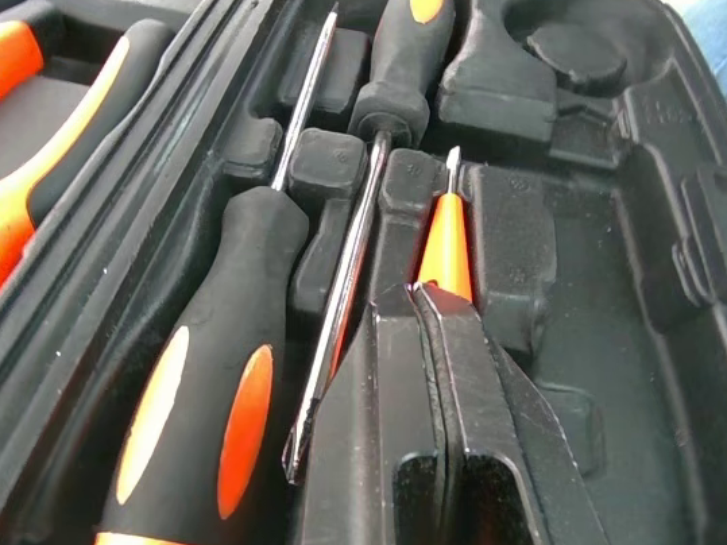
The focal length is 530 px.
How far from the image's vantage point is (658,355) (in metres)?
0.126

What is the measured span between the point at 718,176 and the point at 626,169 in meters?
0.024

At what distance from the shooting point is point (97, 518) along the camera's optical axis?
3.38 inches

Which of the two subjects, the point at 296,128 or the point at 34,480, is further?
the point at 296,128

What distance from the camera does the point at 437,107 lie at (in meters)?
0.156

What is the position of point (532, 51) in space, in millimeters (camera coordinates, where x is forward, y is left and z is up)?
(184, -59, 77)

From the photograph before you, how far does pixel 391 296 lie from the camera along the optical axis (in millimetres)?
95

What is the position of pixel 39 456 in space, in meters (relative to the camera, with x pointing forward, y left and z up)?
(0.081, 0.049, -0.028)

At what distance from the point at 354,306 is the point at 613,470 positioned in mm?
64

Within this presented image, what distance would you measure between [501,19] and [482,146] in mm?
54

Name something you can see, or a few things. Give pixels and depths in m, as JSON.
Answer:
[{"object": "thin orange screwdriver", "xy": [444, 240], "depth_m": 0.119}]

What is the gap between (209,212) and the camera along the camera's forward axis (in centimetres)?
11.9

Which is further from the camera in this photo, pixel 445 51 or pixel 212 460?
pixel 445 51

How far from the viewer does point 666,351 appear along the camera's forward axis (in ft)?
0.411

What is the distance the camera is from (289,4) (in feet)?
0.561

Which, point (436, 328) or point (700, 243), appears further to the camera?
point (700, 243)

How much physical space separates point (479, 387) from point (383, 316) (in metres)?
0.023

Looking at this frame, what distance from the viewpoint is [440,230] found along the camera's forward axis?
0.122 meters
